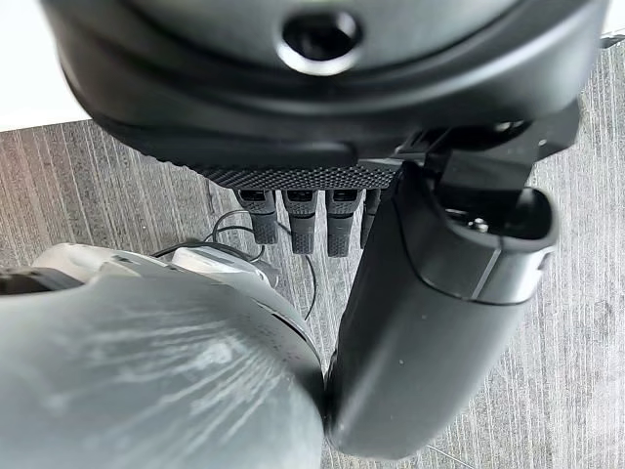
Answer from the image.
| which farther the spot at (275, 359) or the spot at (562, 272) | the spot at (562, 272) |
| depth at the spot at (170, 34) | 4.2 centimeters |
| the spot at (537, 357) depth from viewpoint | 71.0 centimeters |
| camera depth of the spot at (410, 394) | 8.4 centimeters |
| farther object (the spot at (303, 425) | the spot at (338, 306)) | the spot at (338, 306) |
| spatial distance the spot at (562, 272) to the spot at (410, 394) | 79.6 centimeters |
